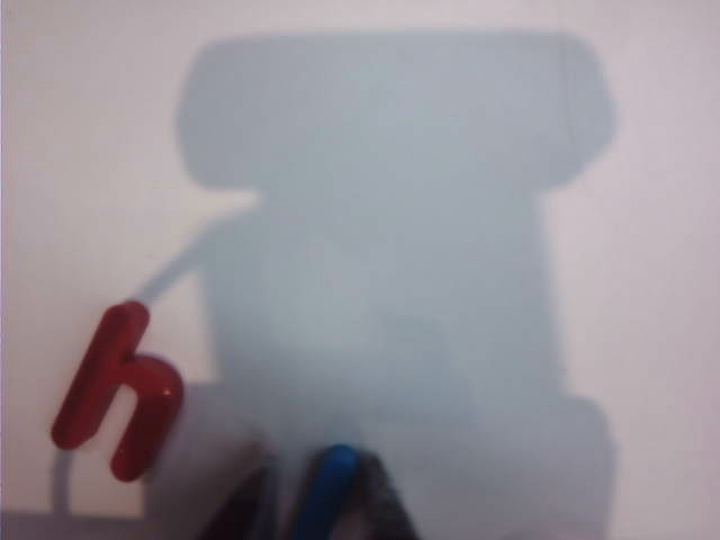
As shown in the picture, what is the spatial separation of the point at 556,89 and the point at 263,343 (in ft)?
0.235

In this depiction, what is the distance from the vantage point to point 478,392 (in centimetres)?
9.7

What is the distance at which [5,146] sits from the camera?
0.330 ft

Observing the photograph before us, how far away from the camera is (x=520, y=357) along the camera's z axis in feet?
0.315

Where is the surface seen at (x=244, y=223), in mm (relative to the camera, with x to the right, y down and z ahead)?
(-23, -9, 98)

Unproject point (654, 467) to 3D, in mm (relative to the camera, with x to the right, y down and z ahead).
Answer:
(54, 37, 96)

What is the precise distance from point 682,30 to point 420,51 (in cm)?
4.6

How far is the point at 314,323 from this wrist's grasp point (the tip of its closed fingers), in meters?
0.027

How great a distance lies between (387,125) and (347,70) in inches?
0.49

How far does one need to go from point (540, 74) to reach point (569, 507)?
81 mm

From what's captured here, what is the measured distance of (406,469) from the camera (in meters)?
0.099

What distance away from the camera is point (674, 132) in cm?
9.1

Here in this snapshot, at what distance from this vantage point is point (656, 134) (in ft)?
0.299

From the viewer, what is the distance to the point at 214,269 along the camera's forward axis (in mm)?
99

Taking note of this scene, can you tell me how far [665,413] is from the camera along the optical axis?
9.5cm

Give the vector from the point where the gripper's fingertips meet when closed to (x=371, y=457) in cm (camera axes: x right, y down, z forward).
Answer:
(1.0, 0.0, 0.4)

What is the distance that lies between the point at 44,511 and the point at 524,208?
114mm

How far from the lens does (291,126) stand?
0.315 feet

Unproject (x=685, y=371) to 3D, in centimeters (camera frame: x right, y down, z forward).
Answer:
(5.8, 1.9, 9.4)

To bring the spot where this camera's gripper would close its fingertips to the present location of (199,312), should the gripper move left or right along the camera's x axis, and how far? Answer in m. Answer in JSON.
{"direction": "left", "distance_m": 0.024}

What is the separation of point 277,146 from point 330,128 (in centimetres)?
1.1
